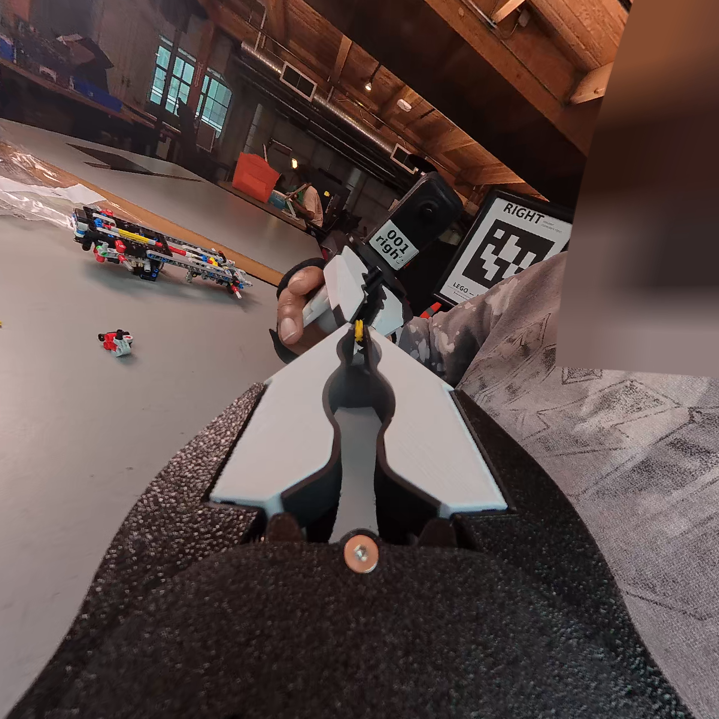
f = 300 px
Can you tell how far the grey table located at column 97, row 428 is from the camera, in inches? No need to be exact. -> Depth: 8 in.
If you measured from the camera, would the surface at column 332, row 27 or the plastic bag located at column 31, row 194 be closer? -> The plastic bag located at column 31, row 194 sits closer.
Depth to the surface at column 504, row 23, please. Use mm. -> Around 3018 mm.
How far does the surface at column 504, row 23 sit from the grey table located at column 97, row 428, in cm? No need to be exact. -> Close to 471 cm.
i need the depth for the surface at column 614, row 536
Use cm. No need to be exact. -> The surface at column 614, row 536 sits about 17 cm away.
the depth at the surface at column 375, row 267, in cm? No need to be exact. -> Estimated at 25 cm.
